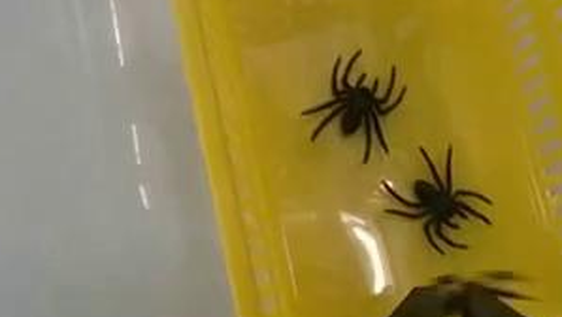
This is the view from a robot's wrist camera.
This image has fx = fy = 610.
Distance of the point at column 229, row 117 from the lens, in centimeters? A rough figure will do. Number only.
Answer:
15
Need depth of the point at column 330, row 261 from the camera. [centimeters] A rough figure will do. Number only.
Answer:
18
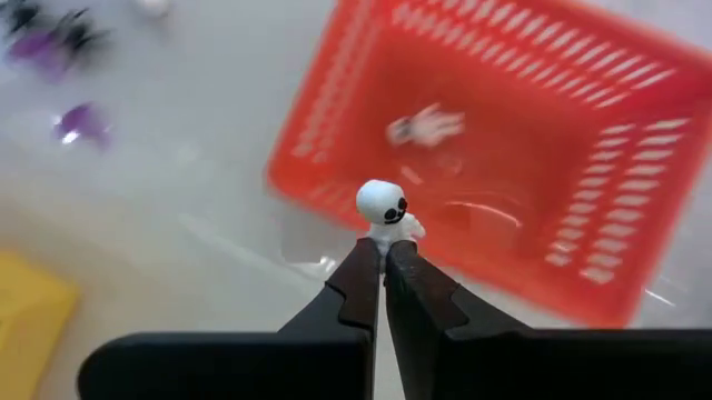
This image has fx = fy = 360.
Distance of the point at column 35, row 22 from the lens, in centimeters? A rough figure will do. Number only.
Answer:
20
Need depth of the point at column 496, row 168 from the camera. [centimeters] A rough figure will do. Number only.
Answer:
19
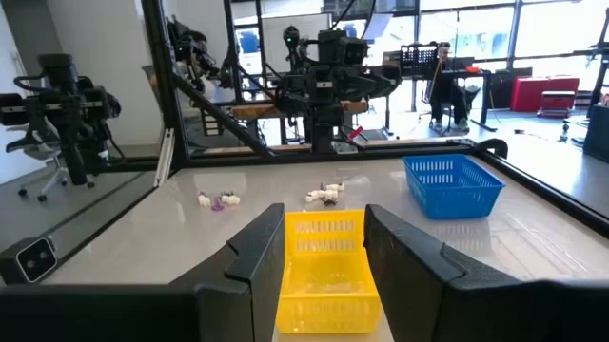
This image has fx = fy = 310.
Distance of the point at column 148, row 29 from the lens, in centimeters? A rough figure will do. Number only.
Answer:
67
Need depth of the point at column 288, row 200 from the camera. [centimeters] A rough figure will do. Number only.
Answer:
55
